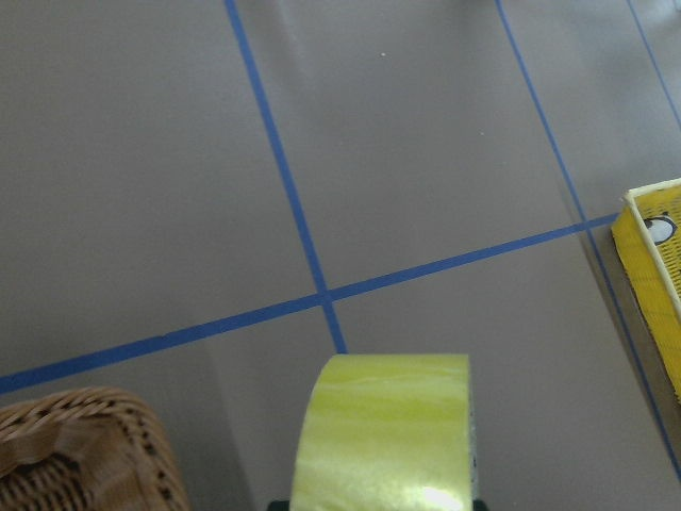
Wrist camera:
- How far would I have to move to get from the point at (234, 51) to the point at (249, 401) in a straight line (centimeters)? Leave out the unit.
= 29.7
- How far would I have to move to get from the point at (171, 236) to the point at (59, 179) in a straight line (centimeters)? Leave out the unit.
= 8.2
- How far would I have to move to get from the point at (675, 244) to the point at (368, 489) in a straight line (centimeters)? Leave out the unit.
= 76.5
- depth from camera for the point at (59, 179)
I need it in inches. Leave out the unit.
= 13.2
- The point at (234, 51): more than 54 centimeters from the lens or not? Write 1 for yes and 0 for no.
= 0
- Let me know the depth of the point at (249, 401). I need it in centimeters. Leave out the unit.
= 35.8
